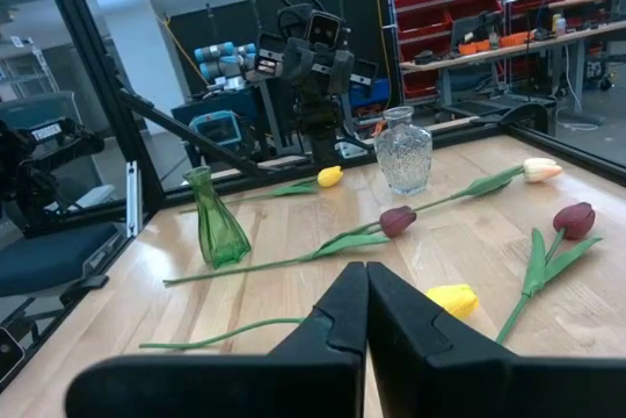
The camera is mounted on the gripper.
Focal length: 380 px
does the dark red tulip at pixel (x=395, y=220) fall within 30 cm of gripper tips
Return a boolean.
false
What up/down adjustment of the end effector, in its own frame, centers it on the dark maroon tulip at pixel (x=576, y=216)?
down 8.6 cm
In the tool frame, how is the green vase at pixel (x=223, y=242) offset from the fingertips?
left 15.6 cm, down 15.8 cm, forward 35.6 cm
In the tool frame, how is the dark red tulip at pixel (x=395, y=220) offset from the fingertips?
right 6.9 cm, down 12.0 cm, forward 34.0 cm
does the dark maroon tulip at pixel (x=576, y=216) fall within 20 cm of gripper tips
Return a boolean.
false
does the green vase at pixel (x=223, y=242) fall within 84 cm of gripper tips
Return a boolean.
true
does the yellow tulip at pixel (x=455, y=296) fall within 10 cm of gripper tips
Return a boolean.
false
